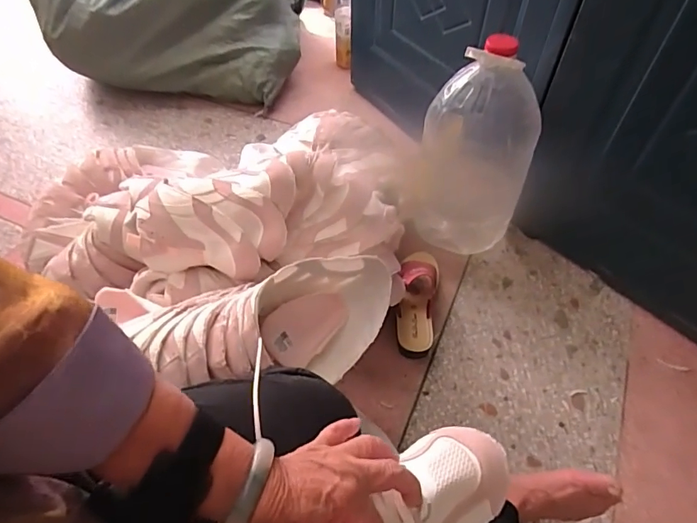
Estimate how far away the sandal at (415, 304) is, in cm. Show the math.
Endpoints: (421, 251), (412, 358)
Actual size ≈ 19.9 cm
Apparent size = sqrt((421 - 412)^2 + (358 - 251)^2) = 107 px
Focal length ≈ 460 px
Distance from the camera = focal length * actual size / apparent size = 460 * 19.9 / 107 = 85.6 cm
